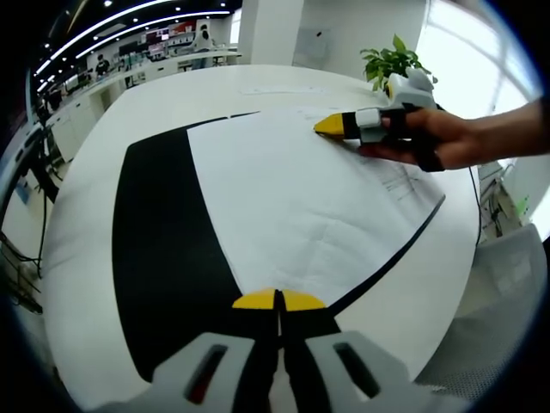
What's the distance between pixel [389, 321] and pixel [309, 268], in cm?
9.1 cm

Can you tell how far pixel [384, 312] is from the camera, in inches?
4.6 in

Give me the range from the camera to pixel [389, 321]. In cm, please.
11.1 cm

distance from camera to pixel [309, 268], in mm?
133 mm

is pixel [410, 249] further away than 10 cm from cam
yes

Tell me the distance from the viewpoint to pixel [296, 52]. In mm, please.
2557 mm

